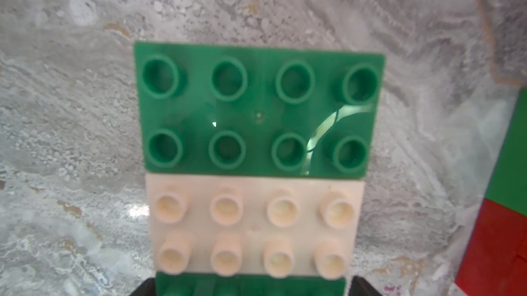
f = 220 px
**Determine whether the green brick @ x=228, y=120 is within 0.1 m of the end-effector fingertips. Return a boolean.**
True

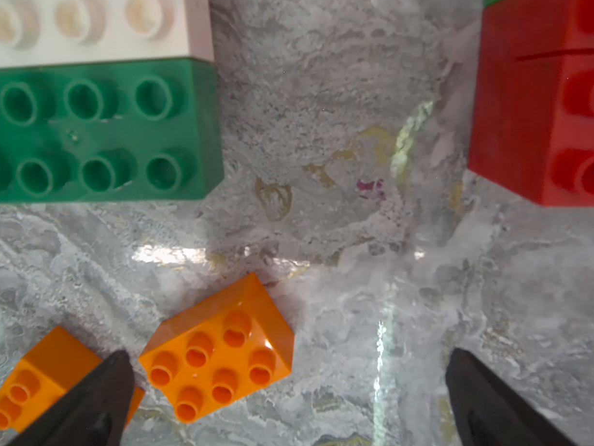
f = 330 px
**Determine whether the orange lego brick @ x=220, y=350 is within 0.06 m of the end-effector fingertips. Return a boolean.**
True

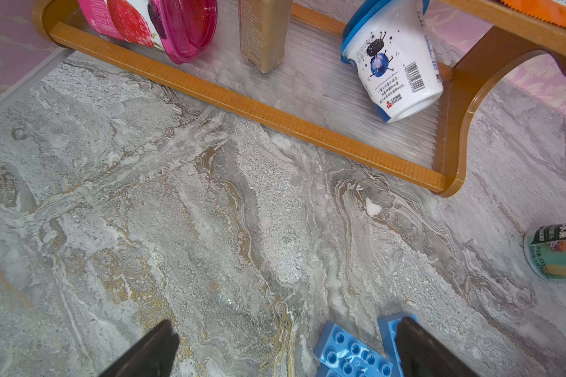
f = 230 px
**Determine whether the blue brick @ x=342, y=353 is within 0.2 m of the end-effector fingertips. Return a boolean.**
True

